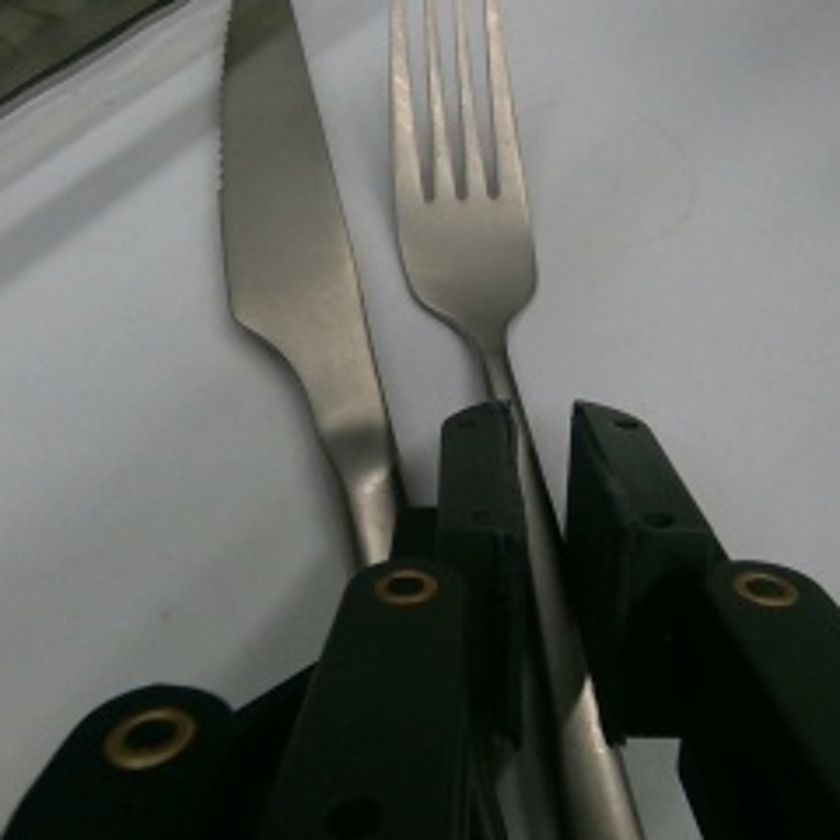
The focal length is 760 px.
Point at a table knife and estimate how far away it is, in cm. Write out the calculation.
Pixel: (292, 264)
Edges: (227, 299), (354, 271)
Size in pixels = sqrt((354 - 227)^2 + (299 - 271)^2) = 130 px
Physical size: about 2.1 cm
Distance from the camera = focal length * physical size / size in pixels = 760 * 2.1 / 130 = 12.3 cm
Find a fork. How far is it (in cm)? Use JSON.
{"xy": [463, 211], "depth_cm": 13.6}
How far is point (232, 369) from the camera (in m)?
0.121
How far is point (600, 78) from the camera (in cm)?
15.8
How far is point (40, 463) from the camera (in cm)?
11.1
